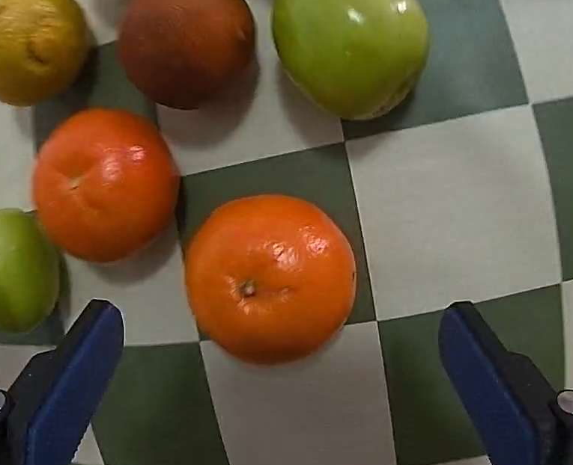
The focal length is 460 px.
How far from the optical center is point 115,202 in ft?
0.527

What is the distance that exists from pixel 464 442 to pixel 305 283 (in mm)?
114

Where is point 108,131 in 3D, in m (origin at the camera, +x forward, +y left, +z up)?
(0.164, 0.068, 0.038)

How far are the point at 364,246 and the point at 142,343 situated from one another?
0.115 metres

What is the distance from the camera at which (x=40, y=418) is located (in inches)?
2.84

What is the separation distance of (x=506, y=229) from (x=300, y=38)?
110 millimetres

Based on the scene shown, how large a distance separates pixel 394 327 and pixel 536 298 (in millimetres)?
62

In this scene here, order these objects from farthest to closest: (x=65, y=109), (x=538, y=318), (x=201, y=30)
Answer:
(x=65, y=109) → (x=538, y=318) → (x=201, y=30)

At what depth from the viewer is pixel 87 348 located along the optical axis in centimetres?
9.7

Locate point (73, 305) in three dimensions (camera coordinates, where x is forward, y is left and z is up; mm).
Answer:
(221, 110, -40)

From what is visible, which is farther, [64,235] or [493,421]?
[64,235]

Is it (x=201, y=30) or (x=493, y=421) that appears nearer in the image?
(x=493, y=421)

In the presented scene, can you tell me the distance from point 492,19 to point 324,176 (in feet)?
0.327

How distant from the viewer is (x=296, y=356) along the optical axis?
0.163 meters

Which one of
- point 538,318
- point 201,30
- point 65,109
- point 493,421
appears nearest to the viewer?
point 493,421

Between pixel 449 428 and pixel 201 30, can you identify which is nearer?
pixel 201 30

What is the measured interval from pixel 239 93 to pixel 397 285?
105 millimetres

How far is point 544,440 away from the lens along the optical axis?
0.223 feet

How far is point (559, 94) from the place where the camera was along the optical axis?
16.2 centimetres

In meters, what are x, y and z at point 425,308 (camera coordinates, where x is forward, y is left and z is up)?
(0.183, -0.057, -0.032)

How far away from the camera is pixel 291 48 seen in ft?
0.494

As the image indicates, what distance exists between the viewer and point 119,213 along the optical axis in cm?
16.3

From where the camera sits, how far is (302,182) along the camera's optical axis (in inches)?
7.47
